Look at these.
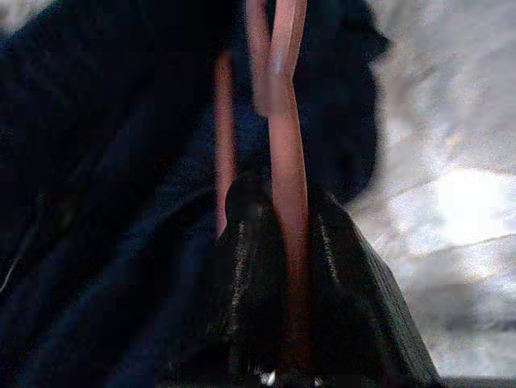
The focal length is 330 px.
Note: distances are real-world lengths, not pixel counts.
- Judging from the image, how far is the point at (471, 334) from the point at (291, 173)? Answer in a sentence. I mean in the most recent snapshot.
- The 3D distance between the point at (471, 334) and the point at (291, 173) comes to 71.6 centimeters.
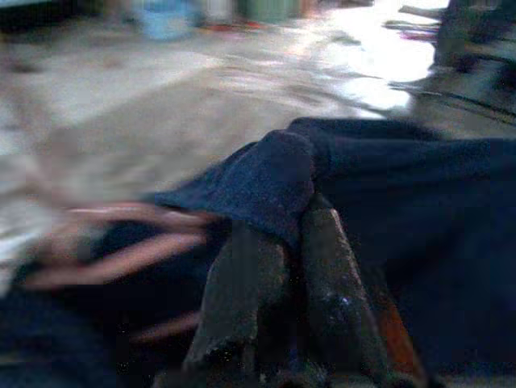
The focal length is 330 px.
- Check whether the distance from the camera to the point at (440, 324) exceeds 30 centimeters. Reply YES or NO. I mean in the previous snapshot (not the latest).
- YES
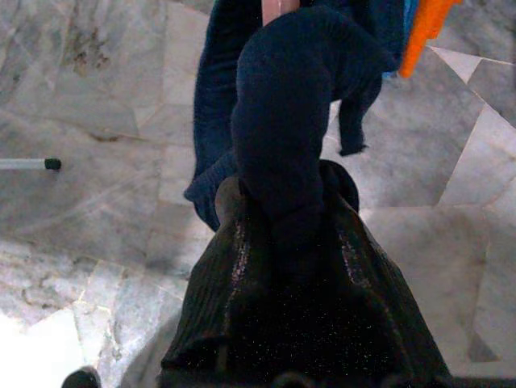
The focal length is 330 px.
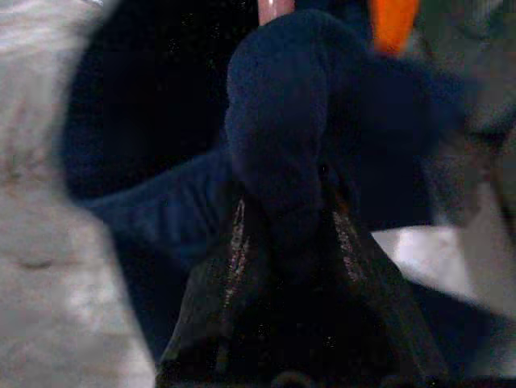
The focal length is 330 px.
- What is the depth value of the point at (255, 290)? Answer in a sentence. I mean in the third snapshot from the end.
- From the lens, the point at (255, 290) is about 5.6 centimeters away.
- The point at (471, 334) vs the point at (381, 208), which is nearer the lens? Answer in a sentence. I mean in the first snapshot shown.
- For the point at (471, 334) versus the point at (381, 208), closer to the camera is the point at (471, 334).
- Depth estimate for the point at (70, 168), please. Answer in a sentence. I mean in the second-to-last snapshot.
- The point at (70, 168) appears at a camera distance of 80.2 centimeters.
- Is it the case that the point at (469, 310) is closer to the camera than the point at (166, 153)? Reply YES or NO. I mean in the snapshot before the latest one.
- YES
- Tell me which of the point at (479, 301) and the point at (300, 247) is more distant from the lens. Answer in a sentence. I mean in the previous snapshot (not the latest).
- When the point at (479, 301) and the point at (300, 247) are compared by camera distance, the farther is the point at (479, 301).
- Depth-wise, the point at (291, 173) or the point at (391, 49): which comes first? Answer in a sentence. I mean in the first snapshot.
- In the depth comparison of the point at (291, 173) and the point at (391, 49), the closer one is the point at (291, 173).
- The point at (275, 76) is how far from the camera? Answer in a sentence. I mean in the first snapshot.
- The camera is separated from the point at (275, 76) by 8.0 centimeters.
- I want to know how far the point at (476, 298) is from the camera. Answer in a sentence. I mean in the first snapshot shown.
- The distance between the camera and the point at (476, 298) comes out to 61.4 centimeters.
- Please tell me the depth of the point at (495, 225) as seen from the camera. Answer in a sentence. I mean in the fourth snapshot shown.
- From the look of it, the point at (495, 225) is 84.8 centimeters from the camera.
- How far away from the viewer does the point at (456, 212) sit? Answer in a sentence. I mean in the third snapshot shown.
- Looking through the camera, the point at (456, 212) is about 71.7 centimeters away.
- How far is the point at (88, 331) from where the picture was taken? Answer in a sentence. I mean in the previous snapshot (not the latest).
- The point at (88, 331) lies at roughly 65.9 centimeters from the camera.
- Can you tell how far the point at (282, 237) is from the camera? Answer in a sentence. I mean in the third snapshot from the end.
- Along the camera's viewing axis, the point at (282, 237) is 6.5 centimeters out.
